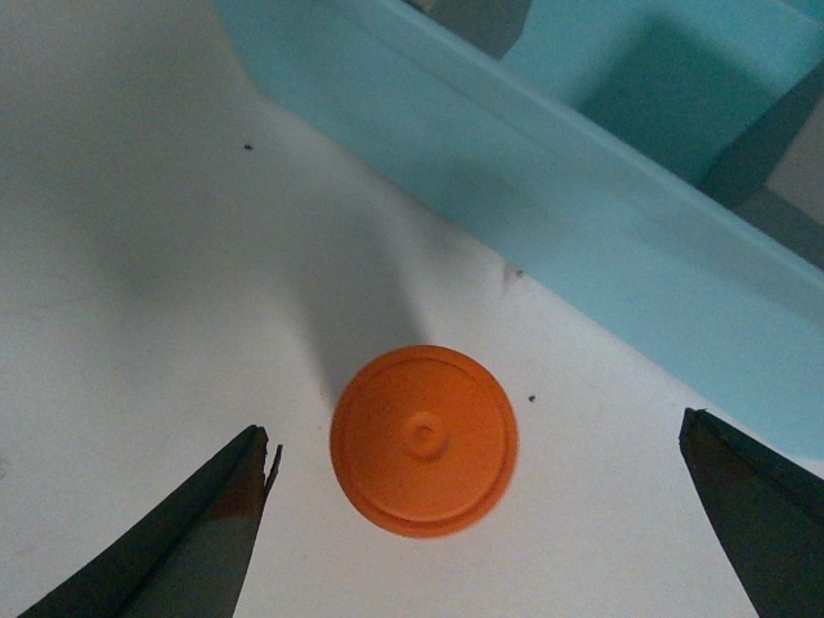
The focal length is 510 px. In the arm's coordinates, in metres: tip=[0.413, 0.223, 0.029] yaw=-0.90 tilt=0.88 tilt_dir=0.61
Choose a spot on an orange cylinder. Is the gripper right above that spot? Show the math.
Orange cylinder: at (424, 439)
Going straight down, the gripper lands at: (437, 444)
Gap right in the picture: about -0.003 m
Gap up in the picture: about 0.001 m
Picture right, in the arm's axes = (cos(yaw), sin(yaw)) = (cos(-0.90), sin(-0.90)) = (0.622, -0.783)
Picture up, in the arm's axes = (-sin(yaw), cos(yaw)) = (0.783, 0.622)
Move = gap right * picture right + gap up * picture up = -0.003 * (0.622, -0.783) + 0.001 * (0.783, 0.622) = (-0.001, 0.003) m
Goal = tip + move = (0.413, 0.223) + (-0.001, 0.003) = (0.412, 0.226) m
Length of the move = sqrt((-0.001)^2 + 0.003^2) = 0.003 m
Lined up (within 0.02 m)? 0.003 < 0.02, so yes
